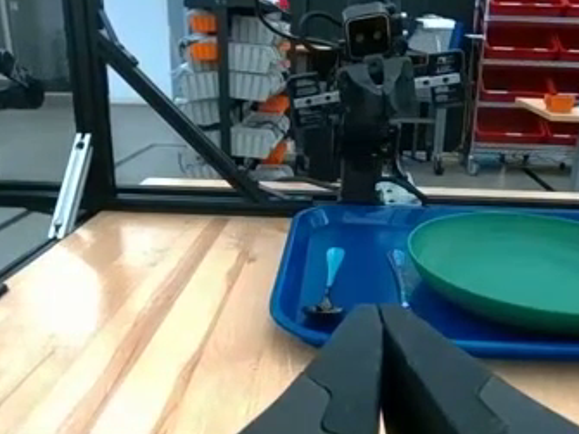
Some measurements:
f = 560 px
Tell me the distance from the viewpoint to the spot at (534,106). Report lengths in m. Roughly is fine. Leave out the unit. 2.4
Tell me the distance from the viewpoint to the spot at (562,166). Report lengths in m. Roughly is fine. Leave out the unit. 4.1
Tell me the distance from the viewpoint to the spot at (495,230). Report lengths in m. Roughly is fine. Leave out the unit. 0.6
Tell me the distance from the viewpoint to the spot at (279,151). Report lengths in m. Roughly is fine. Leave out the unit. 2.9
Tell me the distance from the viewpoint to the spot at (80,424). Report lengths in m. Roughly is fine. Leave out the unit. 0.4
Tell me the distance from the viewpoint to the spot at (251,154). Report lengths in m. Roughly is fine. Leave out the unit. 2.8
